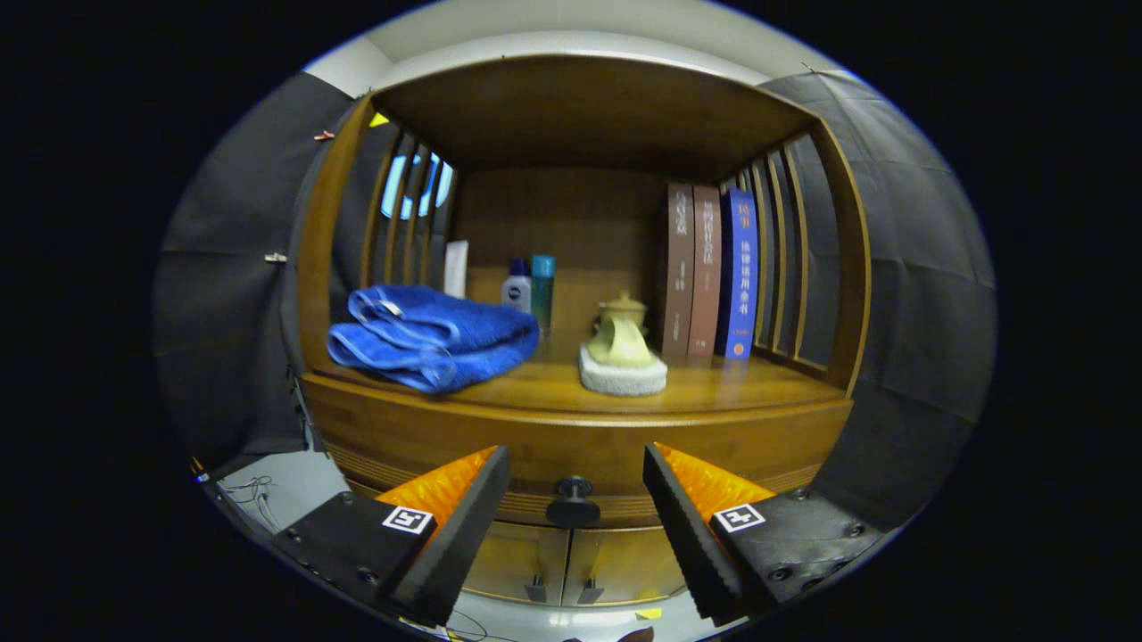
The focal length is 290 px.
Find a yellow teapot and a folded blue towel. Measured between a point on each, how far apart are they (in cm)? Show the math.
Yellow teapot: pixel (623, 307), depth ≈ 44.1 cm
Folded blue towel: pixel (433, 334), depth ≈ 22.7 cm
Gap in the image plane ≈ 19.8 cm
Depth gap = 44.1 − 22.7 = 21.4 cm
Total distance = √(gap in the image plane² + depth gap²) = √(19.8² + 21.4²) = 29.2 cm
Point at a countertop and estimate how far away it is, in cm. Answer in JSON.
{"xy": [696, 388], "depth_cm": 24.3}
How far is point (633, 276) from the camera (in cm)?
52.6
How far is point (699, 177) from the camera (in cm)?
47.5
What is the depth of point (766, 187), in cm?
35.3
